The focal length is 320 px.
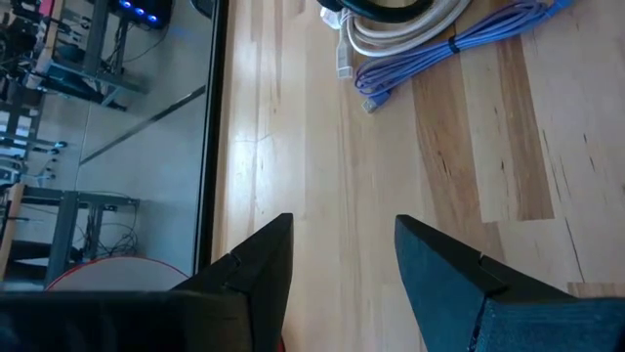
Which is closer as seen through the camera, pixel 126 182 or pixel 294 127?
pixel 294 127

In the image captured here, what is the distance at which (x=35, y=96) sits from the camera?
3179mm

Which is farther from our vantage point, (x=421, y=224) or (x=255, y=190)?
(x=255, y=190)

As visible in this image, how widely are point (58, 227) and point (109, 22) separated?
189.3 cm

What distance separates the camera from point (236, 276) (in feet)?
0.212

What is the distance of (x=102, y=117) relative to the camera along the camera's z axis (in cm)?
345.7

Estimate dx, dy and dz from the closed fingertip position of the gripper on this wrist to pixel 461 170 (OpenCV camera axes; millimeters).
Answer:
(111, -26, 151)

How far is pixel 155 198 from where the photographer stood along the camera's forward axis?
2.454 m

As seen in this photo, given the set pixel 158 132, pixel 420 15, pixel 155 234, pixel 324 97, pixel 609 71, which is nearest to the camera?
pixel 609 71

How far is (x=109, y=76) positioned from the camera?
2714 mm

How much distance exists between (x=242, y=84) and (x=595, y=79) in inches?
16.79

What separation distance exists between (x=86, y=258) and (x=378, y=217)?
123.48 inches

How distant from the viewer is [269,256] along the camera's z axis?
0.253ft

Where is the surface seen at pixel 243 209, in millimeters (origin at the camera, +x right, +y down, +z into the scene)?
(-97, 42, 433)

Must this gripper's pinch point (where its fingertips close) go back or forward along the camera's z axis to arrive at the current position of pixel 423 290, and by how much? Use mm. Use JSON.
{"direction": "back", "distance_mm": 26}

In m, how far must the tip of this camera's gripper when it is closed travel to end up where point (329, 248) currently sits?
0.225

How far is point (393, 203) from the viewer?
0.293m

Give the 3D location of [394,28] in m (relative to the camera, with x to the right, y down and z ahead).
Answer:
(0.081, -0.152, 0.319)

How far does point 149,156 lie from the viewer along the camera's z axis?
8.757ft

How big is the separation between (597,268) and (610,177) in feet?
0.191

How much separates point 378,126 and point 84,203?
114.73 inches

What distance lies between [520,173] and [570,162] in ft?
0.100

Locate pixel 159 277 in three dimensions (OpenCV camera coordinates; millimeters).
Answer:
(-135, 86, 274)

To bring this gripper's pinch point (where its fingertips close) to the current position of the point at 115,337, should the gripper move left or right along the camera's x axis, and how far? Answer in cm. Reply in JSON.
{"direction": "left", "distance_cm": 3.3}

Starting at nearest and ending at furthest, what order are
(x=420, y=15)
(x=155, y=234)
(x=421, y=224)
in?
(x=421, y=224), (x=420, y=15), (x=155, y=234)

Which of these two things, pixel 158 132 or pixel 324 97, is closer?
pixel 324 97

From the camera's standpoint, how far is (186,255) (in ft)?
6.760
